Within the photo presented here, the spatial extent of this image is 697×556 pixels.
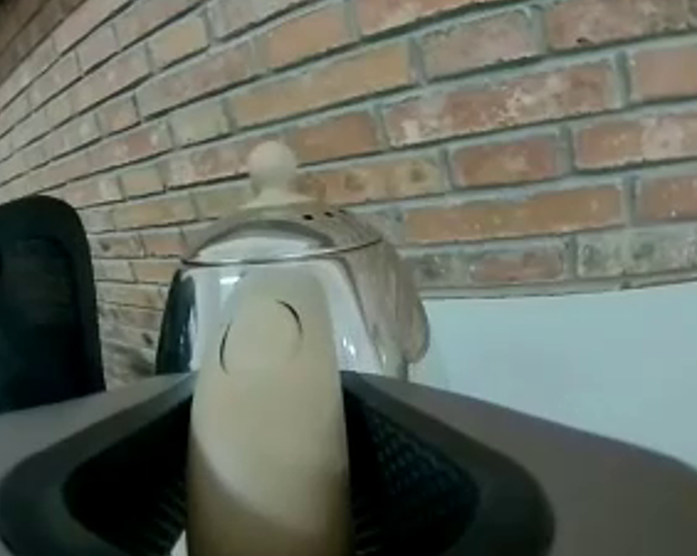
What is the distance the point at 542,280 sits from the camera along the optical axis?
0.414 metres

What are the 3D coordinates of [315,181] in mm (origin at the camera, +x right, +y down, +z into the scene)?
(-39, -116, 442)

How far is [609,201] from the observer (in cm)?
34.7

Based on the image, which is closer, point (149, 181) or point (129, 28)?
point (129, 28)

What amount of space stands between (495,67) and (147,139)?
0.493 meters

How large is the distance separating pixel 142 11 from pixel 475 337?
59.4 cm

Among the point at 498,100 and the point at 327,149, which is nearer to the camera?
the point at 498,100

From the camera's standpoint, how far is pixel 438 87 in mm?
341

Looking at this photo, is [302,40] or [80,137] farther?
[80,137]

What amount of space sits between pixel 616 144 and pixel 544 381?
22.7 cm

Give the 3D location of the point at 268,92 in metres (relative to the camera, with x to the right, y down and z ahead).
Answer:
(-0.092, -0.218, 0.398)

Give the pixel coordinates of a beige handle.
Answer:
(268, 515)

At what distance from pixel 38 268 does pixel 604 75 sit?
0.571 metres

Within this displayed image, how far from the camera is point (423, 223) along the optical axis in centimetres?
42.5

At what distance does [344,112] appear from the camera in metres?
0.384

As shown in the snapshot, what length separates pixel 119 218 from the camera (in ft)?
2.016

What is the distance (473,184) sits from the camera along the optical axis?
0.383 meters

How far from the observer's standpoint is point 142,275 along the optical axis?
673 millimetres
